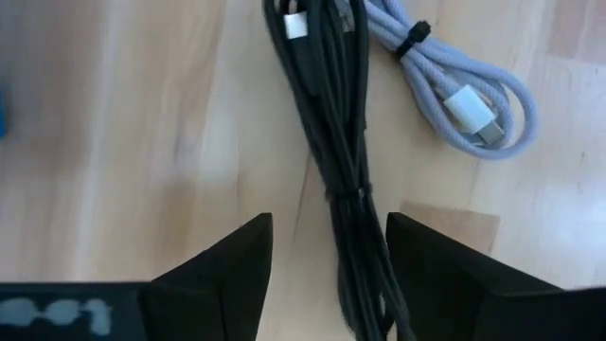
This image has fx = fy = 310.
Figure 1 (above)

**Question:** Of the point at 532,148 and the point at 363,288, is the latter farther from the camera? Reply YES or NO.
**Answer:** NO

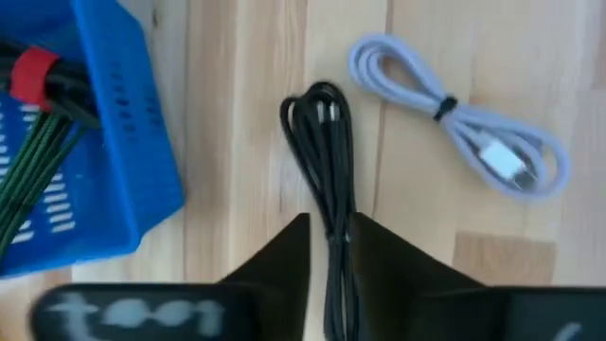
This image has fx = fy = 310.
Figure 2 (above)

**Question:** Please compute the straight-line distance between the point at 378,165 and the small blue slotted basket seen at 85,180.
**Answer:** Roughly 20 cm in a straight line.

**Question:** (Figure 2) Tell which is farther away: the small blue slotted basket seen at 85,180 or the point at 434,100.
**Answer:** The small blue slotted basket seen at 85,180 is deeper.

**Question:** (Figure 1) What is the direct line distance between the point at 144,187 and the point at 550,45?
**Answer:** About 18 cm apart.

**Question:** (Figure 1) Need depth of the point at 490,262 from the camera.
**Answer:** Roughly 7 cm from the viewpoint.

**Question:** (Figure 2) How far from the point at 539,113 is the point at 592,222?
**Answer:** Best guess: 6 cm.

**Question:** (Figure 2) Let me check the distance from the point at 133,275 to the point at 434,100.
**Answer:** 22 cm

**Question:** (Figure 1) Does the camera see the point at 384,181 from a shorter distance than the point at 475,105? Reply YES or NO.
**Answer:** NO

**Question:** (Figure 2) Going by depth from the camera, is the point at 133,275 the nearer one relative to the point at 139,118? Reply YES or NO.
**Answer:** NO

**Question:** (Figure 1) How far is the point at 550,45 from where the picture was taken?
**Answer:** Depth: 13 cm.

